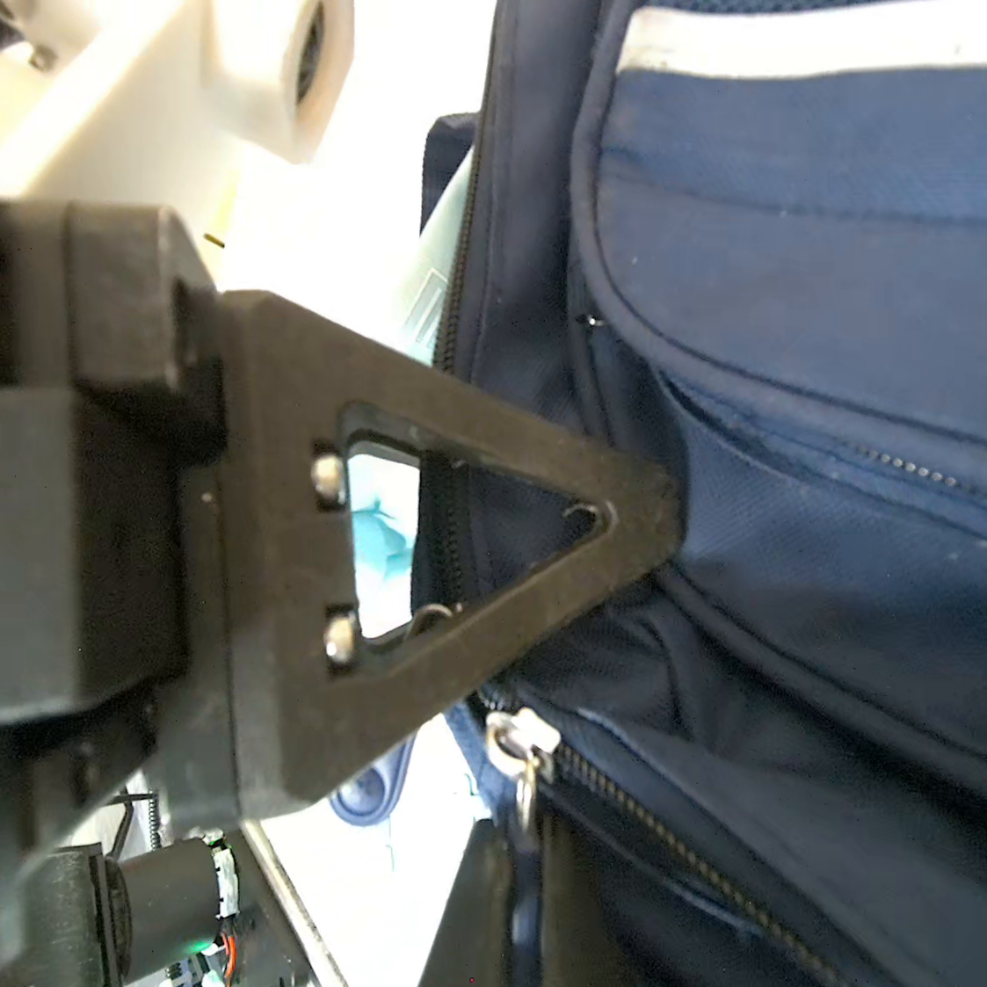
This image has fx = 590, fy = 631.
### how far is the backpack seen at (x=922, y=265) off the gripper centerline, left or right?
5.5 cm right

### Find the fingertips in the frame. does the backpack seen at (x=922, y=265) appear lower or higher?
higher

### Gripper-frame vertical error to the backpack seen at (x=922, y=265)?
8.1 cm up

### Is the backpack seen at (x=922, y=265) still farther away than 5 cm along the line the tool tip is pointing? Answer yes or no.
no

